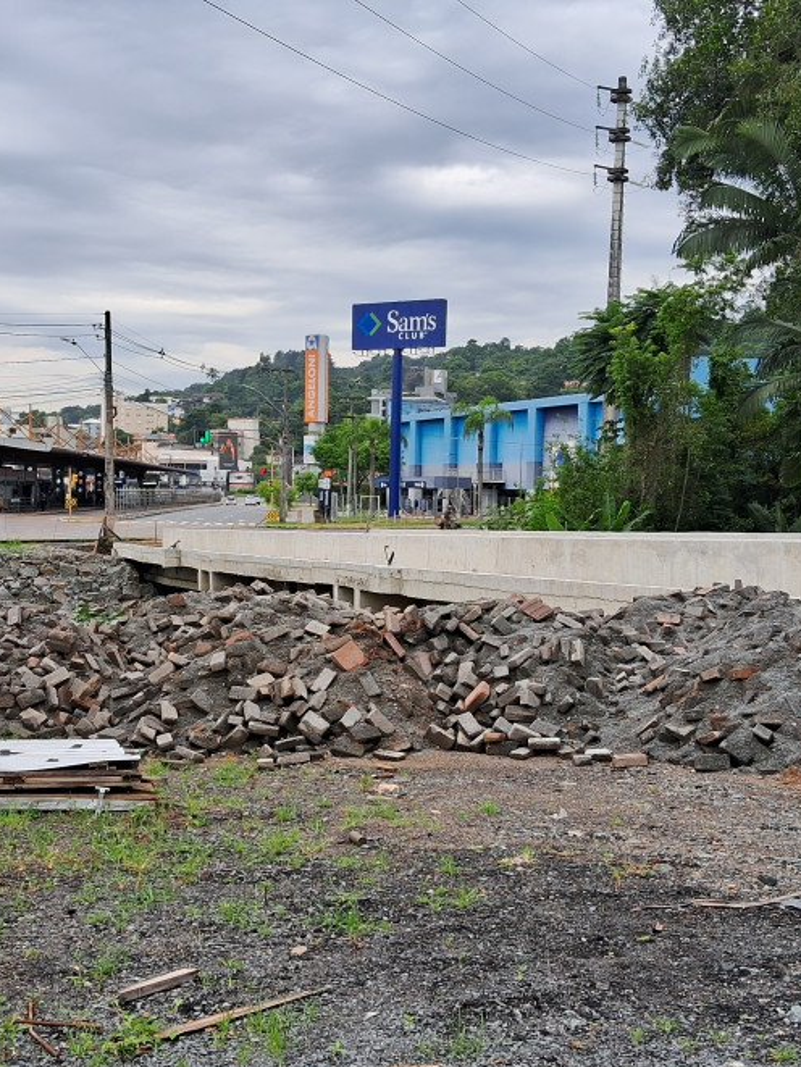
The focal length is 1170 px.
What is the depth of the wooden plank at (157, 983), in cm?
397.3
